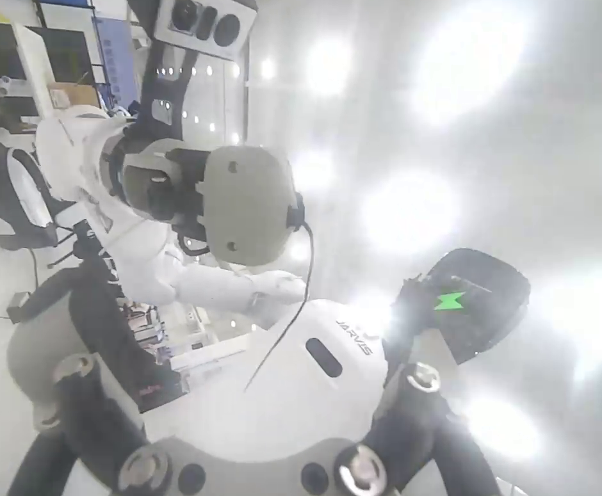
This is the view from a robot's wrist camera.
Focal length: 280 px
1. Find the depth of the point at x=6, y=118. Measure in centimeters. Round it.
212 centimeters, roughly.
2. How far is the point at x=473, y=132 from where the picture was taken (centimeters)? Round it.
That's 365 centimeters.
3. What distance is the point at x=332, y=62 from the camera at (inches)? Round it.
Its depth is about 182 inches.
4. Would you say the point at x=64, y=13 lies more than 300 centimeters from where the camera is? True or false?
True
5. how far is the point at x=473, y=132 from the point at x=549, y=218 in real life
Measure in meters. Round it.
Approximately 1.19 meters.
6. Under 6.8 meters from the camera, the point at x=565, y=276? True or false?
True
